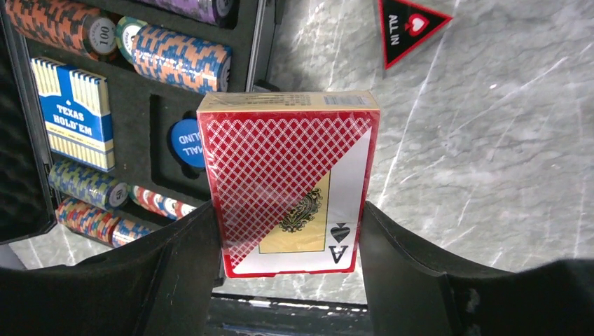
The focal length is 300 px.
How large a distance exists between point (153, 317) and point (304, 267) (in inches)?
3.37

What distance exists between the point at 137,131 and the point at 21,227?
219 mm

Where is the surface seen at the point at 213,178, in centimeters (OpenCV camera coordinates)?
(-3.4, 0.4, 11.6)

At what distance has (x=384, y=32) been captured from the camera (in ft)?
0.743

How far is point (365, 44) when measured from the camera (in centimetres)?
23.9

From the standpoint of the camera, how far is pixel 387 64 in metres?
0.236

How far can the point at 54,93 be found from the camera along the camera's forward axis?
10.17 inches

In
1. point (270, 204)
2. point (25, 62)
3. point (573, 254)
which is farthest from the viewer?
point (573, 254)

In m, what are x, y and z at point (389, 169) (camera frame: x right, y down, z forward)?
(0.081, 0.002, 0.283)

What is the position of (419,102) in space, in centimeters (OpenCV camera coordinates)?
(9.6, -5.3, 25.0)

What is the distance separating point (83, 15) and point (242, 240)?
0.207m

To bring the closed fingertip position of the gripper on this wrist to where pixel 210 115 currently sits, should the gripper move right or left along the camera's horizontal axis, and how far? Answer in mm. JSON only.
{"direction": "left", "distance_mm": 26}

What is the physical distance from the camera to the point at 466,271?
63 millimetres

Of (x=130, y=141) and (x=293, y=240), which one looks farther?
(x=130, y=141)

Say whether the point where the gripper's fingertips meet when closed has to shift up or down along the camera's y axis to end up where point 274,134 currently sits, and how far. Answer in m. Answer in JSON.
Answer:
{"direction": "up", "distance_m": 0.030}

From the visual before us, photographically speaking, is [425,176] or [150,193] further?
[150,193]

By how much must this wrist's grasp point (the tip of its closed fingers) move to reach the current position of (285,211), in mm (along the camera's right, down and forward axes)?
(-2, 1, -20)

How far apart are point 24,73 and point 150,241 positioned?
10.95 inches

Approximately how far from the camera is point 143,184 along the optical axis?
0.965 feet

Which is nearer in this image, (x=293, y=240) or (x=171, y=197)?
(x=293, y=240)

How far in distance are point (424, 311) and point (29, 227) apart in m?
0.446

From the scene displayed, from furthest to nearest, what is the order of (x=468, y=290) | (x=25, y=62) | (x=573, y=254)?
(x=573, y=254) > (x=25, y=62) > (x=468, y=290)

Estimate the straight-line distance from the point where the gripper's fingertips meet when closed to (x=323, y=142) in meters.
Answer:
0.048

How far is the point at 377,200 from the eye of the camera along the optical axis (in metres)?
0.302

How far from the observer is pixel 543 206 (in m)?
0.264

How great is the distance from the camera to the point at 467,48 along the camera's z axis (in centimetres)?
22.4

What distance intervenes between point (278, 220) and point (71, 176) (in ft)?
0.901
